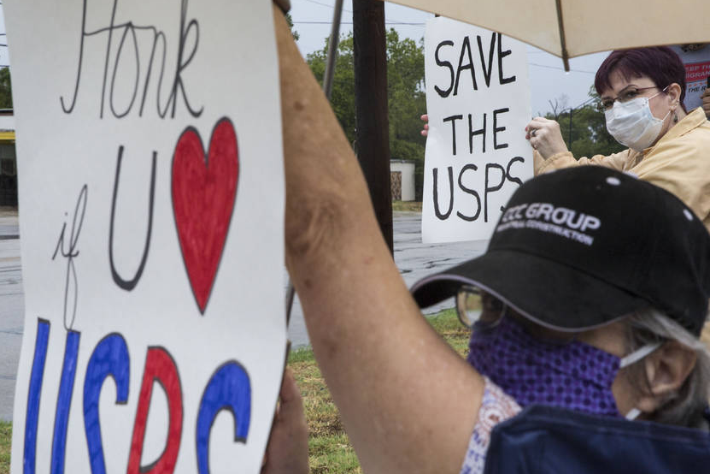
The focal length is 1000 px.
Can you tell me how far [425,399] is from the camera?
1098 millimetres

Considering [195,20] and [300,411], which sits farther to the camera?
[300,411]

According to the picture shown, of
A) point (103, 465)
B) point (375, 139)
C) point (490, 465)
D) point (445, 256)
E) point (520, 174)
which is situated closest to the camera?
point (490, 465)

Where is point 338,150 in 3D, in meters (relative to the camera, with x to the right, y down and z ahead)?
(-0.02, -0.10, 1.14)

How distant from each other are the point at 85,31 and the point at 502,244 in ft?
2.15

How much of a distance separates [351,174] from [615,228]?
347 mm

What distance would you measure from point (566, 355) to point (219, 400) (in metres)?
0.43

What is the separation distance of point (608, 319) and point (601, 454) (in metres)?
0.16

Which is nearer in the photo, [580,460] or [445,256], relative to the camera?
[580,460]

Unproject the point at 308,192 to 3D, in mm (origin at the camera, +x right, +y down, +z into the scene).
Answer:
(-51, -50, 1114)

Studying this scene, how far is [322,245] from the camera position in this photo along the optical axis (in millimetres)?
1114

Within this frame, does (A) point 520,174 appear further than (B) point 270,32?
Yes

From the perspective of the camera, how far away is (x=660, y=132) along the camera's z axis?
3.20 m

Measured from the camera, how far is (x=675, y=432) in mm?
1222

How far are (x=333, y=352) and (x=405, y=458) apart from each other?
0.14m

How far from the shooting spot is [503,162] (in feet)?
13.5

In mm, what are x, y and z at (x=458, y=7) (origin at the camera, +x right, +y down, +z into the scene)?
(235, -522, 2272)

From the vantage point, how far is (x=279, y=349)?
108cm

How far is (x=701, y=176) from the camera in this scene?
9.07 ft

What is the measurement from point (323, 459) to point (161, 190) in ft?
11.8

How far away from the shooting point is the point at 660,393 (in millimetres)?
1313

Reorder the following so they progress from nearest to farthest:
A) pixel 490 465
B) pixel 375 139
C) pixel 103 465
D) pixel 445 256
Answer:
1. pixel 490 465
2. pixel 103 465
3. pixel 375 139
4. pixel 445 256

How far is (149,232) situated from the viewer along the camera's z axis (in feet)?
4.17
